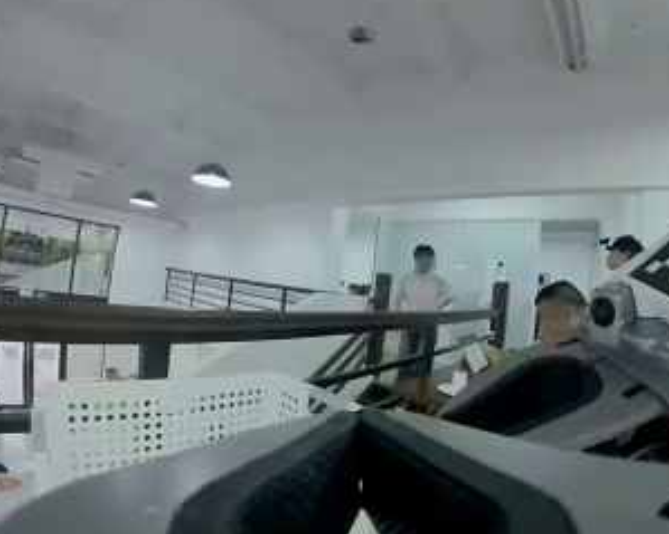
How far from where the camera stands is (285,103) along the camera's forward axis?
4457 millimetres

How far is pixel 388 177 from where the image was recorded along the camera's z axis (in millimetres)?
3854

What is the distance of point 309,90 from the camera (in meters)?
4.122

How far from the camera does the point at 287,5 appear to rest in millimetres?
2704

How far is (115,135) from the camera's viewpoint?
17.252ft

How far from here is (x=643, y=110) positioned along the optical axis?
2.176m

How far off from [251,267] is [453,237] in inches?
130.09

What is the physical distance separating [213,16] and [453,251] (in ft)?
14.700

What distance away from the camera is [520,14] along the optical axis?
2.300m

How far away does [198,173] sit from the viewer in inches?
160.67

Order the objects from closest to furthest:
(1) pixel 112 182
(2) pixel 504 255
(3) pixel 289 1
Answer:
(3) pixel 289 1
(2) pixel 504 255
(1) pixel 112 182

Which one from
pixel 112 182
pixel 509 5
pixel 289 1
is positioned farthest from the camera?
pixel 112 182

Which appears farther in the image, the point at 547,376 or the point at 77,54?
the point at 77,54

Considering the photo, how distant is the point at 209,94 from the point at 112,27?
1.581 m

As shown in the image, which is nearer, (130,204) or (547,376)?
(547,376)

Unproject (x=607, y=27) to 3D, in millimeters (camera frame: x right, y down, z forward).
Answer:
(2329, -2000, 1965)

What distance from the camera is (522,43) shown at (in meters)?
2.645

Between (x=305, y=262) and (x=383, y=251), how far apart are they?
1377mm

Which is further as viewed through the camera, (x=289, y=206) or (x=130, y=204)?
(x=130, y=204)

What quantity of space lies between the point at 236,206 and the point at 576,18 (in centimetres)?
525.4

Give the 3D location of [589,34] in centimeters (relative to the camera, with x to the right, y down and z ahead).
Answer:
(215.2, -192.6, 203.0)

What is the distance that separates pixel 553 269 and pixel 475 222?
5.090ft

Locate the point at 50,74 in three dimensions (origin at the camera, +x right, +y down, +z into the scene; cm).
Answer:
(-405.1, -262.1, 351.5)
